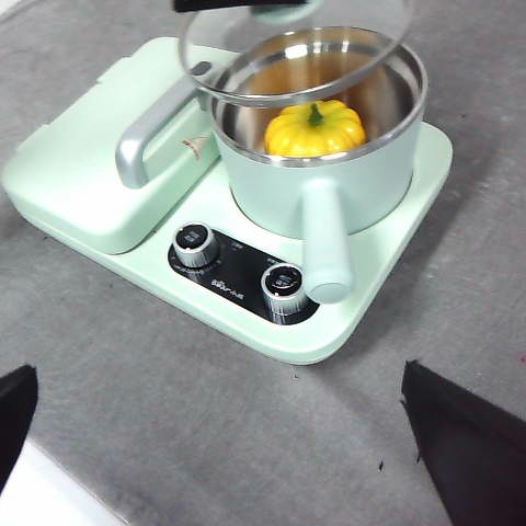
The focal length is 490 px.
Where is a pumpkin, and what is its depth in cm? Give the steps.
Pixel: (323, 126)
Endpoints: (264, 135), (361, 123)
Apparent span = √((361 − 264)² + (135 − 123)²) = 98 px
Real span ≈ 7.7 cm
Distance = focal length × real span / apparent span = 490 × 7.7 / 98 = 38.5 cm
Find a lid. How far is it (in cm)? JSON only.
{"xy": [274, 55], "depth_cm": 39.6}
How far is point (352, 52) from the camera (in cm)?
38.0
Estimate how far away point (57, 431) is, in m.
0.40
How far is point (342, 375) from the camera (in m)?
0.38
